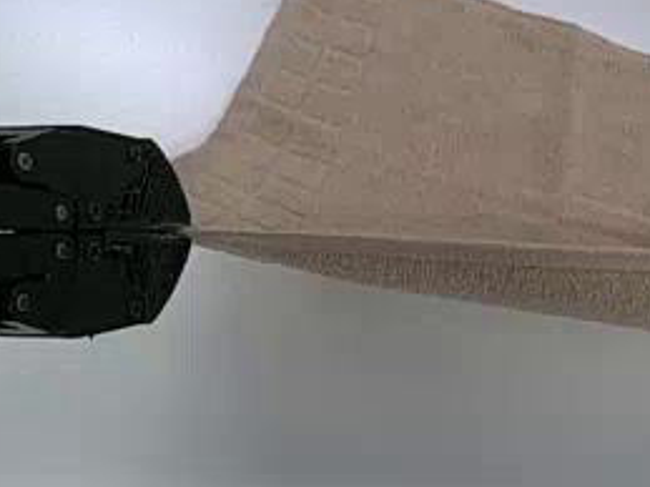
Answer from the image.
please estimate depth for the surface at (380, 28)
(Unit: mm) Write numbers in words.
Three hundred ninety-five millimetres

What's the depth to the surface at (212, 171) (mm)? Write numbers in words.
Three hundred forty millimetres

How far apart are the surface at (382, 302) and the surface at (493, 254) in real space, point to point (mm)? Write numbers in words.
Seventy-seven millimetres

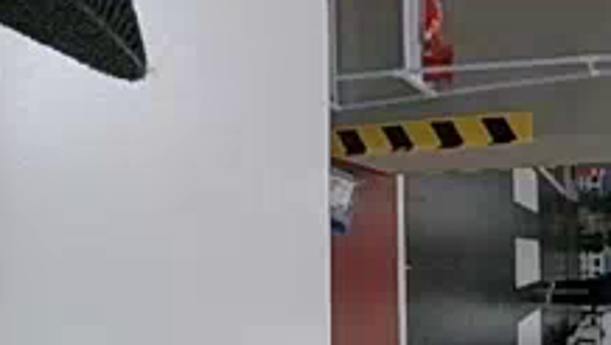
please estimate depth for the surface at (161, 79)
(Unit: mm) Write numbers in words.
Four hundred seventeen millimetres

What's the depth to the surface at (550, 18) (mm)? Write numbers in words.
Two thousand forty millimetres

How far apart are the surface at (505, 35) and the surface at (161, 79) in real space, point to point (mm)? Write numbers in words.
One thousand nine hundred eighteen millimetres

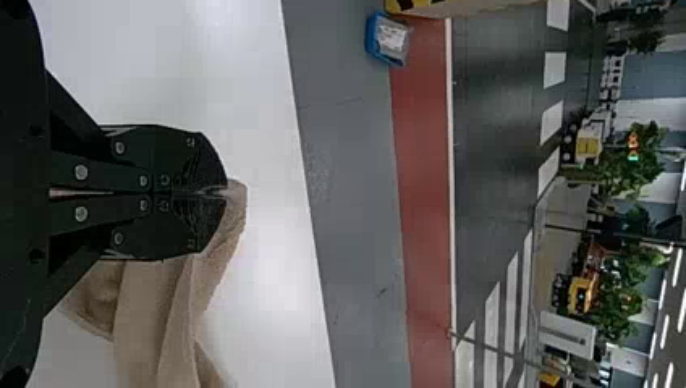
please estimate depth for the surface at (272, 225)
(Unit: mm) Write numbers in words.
Five hundred nineteen millimetres

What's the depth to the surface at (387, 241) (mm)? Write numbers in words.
Two thousand three hundred twenty-two millimetres

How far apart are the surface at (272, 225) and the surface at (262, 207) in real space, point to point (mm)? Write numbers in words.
Thirty-three millimetres

